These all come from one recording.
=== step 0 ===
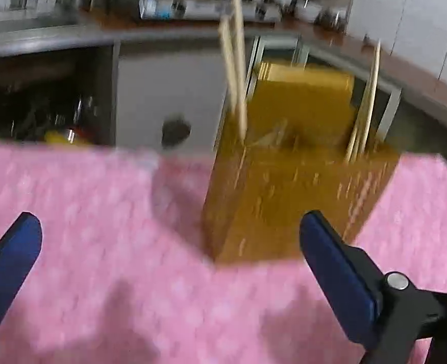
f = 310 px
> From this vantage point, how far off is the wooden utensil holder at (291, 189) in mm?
235
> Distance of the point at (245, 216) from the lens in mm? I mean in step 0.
244
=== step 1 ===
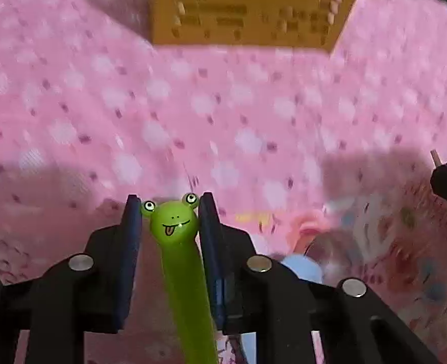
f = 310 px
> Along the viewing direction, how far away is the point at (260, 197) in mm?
164
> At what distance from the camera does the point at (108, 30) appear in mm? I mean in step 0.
797
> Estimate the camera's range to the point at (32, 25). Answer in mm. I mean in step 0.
761
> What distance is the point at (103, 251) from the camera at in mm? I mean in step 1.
84
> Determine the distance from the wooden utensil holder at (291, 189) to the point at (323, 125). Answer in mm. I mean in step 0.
100
